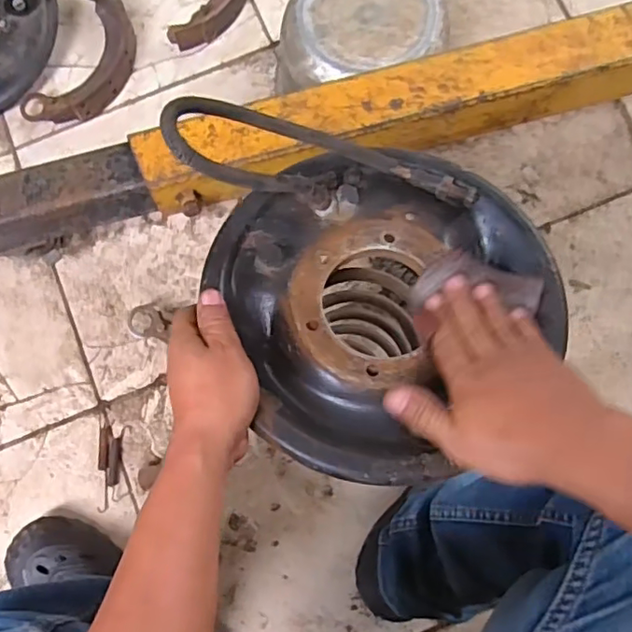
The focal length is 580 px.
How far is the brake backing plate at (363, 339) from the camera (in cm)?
43.6
